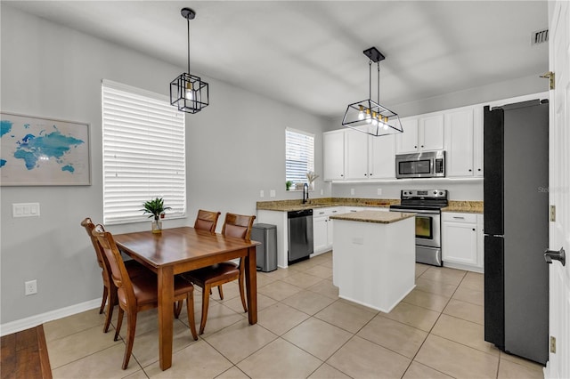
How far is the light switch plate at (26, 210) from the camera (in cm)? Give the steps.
Opposite edges: (12, 210), (40, 209)
True size ≈ 25.3 cm
Apparent size = √((40 - 12)² + (210 - 209)²) = 28 px
Focal length ≈ 270 px
Distance from the camera = focal length · true size / apparent size = 270 · 25.3 / 28 = 244.0 cm
